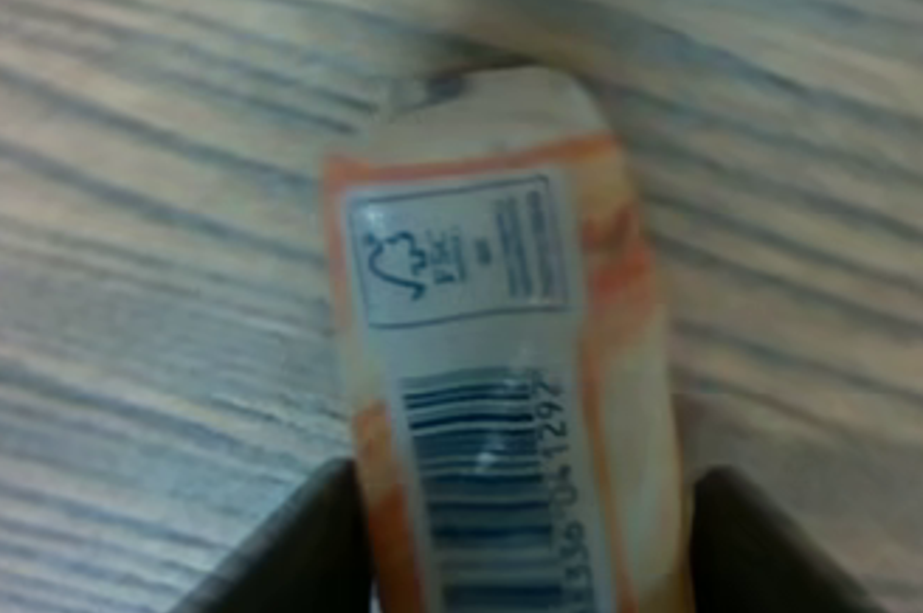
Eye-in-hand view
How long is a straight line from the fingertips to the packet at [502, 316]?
about 3.0 centimeters

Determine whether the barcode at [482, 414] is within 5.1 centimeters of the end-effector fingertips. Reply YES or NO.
YES

